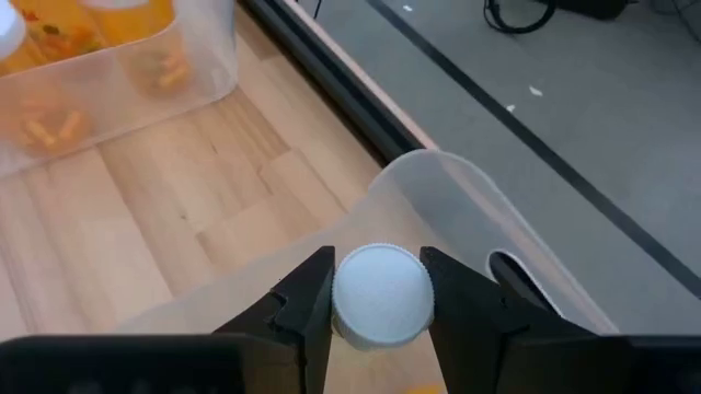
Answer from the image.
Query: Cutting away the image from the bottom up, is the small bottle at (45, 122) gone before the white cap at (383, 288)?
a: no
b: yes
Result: a
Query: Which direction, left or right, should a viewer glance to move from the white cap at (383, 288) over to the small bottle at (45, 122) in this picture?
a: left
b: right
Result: a
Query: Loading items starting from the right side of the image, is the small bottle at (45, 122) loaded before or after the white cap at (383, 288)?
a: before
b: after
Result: b
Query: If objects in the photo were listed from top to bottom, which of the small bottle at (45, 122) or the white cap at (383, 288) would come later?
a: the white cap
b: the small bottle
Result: a
